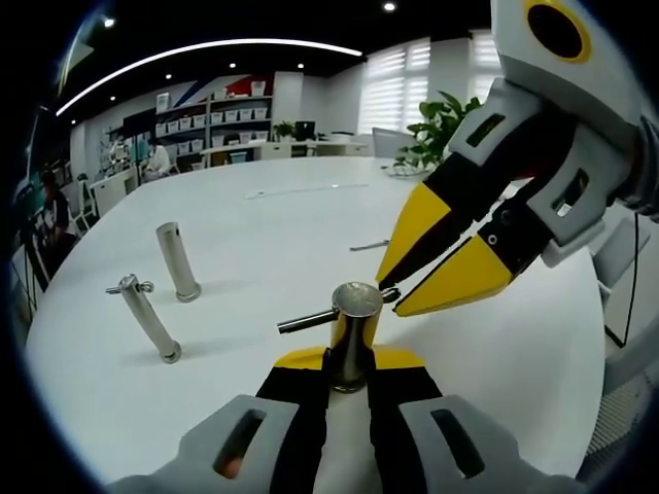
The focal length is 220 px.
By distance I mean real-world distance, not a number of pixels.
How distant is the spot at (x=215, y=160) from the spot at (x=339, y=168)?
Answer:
413.9cm
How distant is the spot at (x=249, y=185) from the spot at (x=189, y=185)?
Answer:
22.7cm
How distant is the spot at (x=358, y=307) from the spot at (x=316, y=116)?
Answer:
549.6cm
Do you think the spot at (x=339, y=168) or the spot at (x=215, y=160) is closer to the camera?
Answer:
the spot at (x=339, y=168)
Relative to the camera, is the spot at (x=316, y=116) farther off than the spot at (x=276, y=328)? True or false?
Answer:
true
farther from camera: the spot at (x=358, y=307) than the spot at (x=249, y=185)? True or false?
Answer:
false
